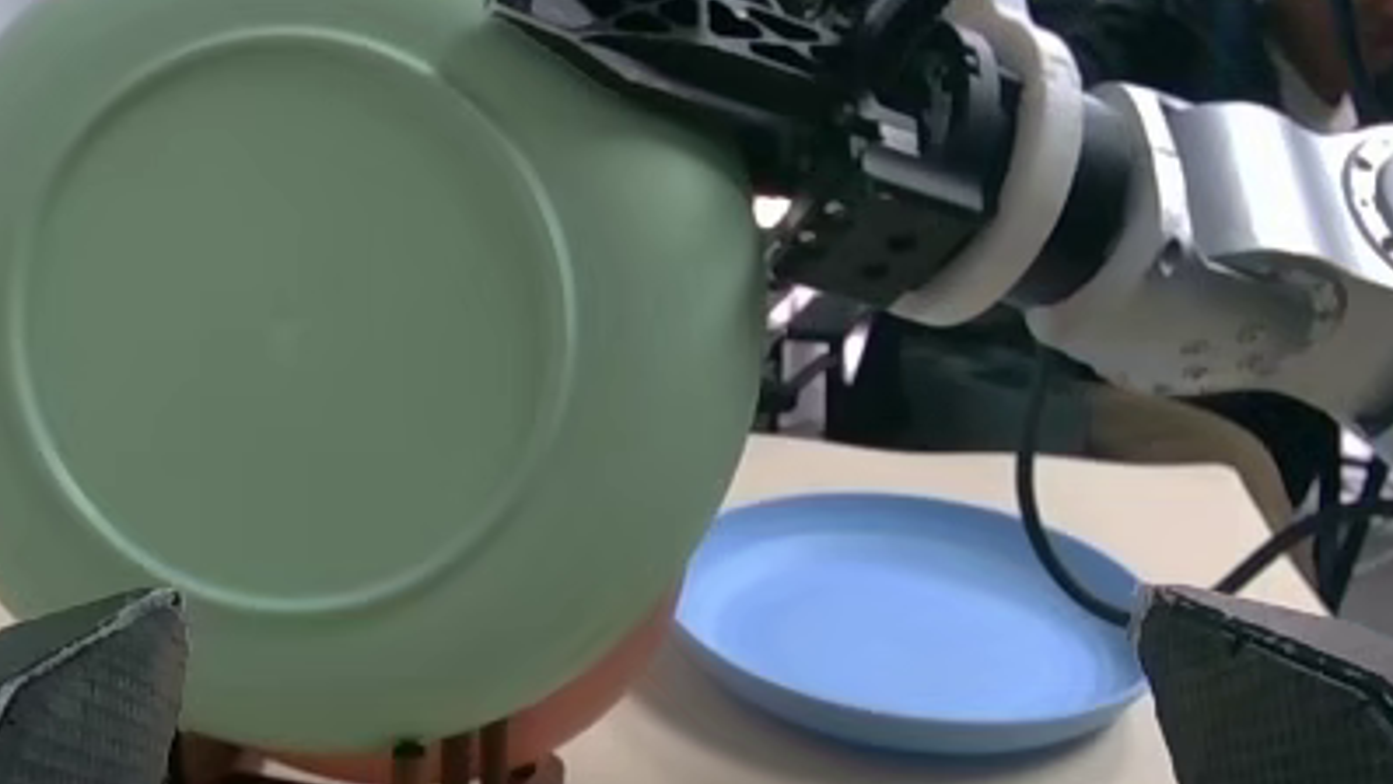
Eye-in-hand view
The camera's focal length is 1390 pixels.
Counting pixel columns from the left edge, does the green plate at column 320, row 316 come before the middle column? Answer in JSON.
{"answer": "yes"}
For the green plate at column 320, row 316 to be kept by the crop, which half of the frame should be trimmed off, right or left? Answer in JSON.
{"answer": "right"}
